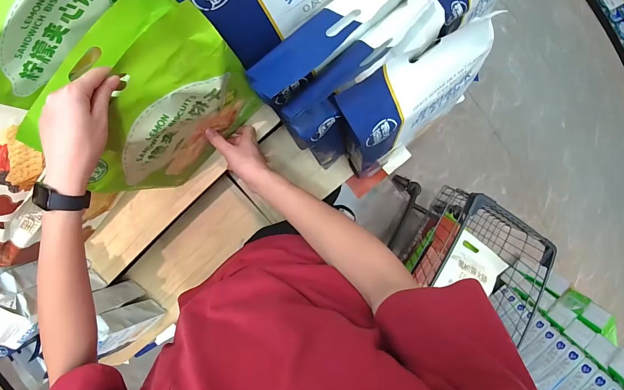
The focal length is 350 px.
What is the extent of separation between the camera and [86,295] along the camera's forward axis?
32.1 cm

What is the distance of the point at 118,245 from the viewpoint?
70.7 centimetres

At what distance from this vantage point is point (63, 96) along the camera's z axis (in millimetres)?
269

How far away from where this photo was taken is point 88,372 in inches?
10.85

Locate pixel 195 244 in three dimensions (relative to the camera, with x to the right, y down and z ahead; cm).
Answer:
(-29.5, 12.5, 84.0)

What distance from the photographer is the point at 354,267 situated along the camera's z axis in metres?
0.469

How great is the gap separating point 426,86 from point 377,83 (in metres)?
0.094

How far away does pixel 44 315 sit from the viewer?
0.281 metres

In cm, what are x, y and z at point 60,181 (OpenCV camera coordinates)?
(-24.2, -2.0, 27.5)

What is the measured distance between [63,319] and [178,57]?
1.087ft

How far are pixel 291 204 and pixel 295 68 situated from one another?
0.712 ft

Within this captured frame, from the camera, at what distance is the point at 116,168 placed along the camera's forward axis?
0.418m

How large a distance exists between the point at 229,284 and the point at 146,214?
14.91 inches

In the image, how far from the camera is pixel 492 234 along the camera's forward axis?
3.672 ft

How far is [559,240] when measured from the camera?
1.582 metres

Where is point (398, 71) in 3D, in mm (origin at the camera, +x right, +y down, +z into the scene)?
(113, -152, 404)

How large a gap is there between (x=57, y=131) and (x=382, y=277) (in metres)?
0.412

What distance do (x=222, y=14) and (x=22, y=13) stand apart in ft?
0.776
